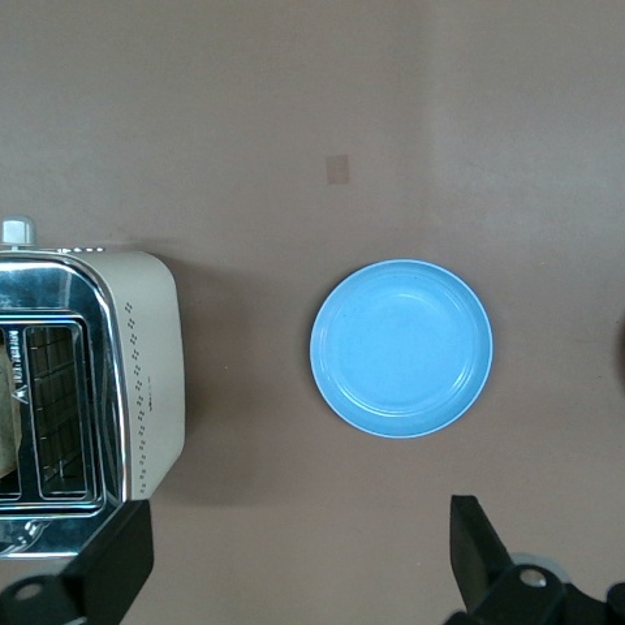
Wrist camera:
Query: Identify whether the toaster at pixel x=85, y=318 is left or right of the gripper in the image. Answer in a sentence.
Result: In this image, the toaster at pixel x=85, y=318 sits on the gripper's left.
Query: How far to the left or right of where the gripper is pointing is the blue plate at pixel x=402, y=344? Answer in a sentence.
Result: The left/right displacement of the blue plate at pixel x=402, y=344 relative to the tool tip is 3.3 inches to the right.
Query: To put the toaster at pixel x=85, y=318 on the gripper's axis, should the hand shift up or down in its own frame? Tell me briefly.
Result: Move up.
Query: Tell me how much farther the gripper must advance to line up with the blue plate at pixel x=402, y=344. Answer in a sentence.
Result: Looking down the gripper's axis, the fingertips are behind the blue plate at pixel x=402, y=344 by 15.8 inches.
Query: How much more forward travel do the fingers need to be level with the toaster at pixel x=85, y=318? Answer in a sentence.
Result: The fingertips would draw level with the toaster at pixel x=85, y=318 after a forward move of 8.6 inches.
